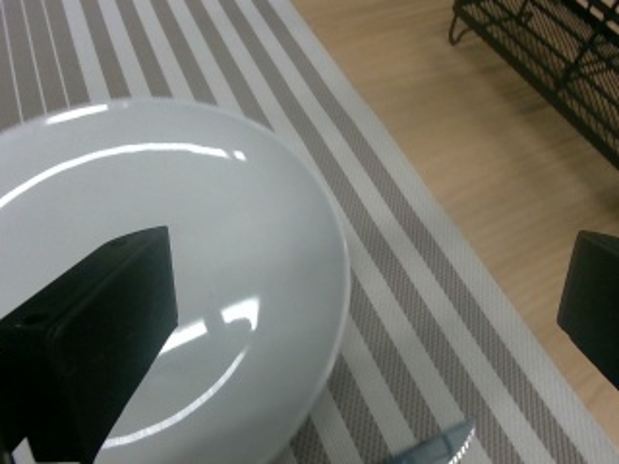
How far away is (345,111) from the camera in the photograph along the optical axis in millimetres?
254

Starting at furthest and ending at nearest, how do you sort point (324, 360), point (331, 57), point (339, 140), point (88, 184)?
1. point (331, 57)
2. point (339, 140)
3. point (88, 184)
4. point (324, 360)

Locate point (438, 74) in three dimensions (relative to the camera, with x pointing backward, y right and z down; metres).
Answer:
(-0.273, 0.085, -0.104)

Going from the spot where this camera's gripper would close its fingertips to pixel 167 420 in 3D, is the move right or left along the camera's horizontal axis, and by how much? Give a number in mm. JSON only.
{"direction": "left", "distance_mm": 69}

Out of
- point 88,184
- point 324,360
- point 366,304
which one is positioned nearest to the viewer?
point 324,360

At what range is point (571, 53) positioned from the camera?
27.8cm

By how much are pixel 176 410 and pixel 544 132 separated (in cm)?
24.9

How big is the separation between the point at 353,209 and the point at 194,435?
0.124 m

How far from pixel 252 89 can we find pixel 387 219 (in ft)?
0.396

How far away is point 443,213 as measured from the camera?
217 mm

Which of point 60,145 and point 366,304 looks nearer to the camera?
point 366,304

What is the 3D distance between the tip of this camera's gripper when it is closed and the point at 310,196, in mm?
93

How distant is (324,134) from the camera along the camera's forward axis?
243 mm

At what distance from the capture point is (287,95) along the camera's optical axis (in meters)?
0.260

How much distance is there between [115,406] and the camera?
73 mm

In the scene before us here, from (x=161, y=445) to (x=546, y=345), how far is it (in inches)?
6.49

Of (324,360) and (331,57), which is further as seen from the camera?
(331,57)

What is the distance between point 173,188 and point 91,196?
0.040 metres

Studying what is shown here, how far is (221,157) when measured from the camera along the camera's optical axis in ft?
0.733

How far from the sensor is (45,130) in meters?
0.218

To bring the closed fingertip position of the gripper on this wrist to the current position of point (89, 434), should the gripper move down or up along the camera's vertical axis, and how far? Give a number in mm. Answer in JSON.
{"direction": "down", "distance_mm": 24}

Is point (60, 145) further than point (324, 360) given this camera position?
Yes

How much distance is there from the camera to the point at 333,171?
230mm

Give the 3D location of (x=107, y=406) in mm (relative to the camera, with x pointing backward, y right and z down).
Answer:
(-71, -33, 29)

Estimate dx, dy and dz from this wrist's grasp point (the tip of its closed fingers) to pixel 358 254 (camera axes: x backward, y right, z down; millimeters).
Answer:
(-91, 9, 3)

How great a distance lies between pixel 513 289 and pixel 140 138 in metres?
0.204

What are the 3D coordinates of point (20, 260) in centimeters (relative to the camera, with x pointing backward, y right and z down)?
(-19.8, -13.2, 1.3)
